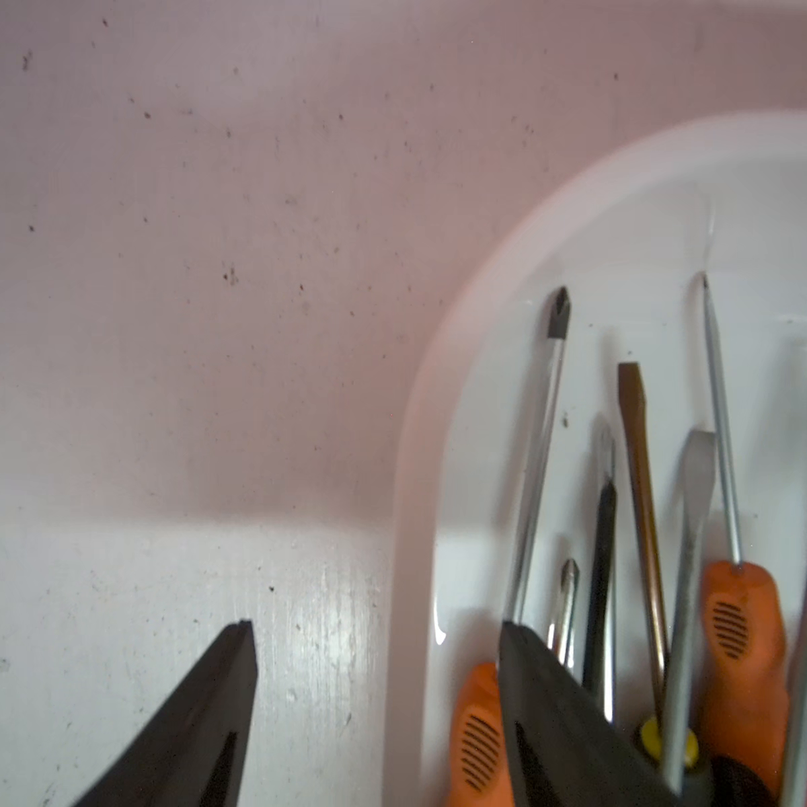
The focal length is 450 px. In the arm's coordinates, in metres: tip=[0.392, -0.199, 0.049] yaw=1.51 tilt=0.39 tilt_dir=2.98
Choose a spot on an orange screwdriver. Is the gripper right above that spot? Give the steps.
Orange screwdriver: at (745, 699)
Going straight down, the gripper lands at: (367, 575)
Gap right in the picture: about 0.100 m
Gap up in the picture: about -0.027 m
Picture right, in the arm's axes = (cos(yaw), sin(yaw)) = (cos(1.51), sin(1.51)) = (0.061, 0.998)
Picture up, in the arm's axes = (-sin(yaw), cos(yaw)) = (-0.998, 0.061)
Move = gap right * picture right + gap up * picture up = 0.100 * (0.061, 0.998) + (-0.027) * (-0.998, 0.061) = (0.033, 0.098) m
Goal = tip + move = (0.392, -0.199) + (0.033, 0.098) = (0.425, -0.101) m
Length of the move = sqrt(0.033^2 + 0.098^2) = 0.103 m
Lined up (within 0.02 m)? 0.103 >= 0.02, so no
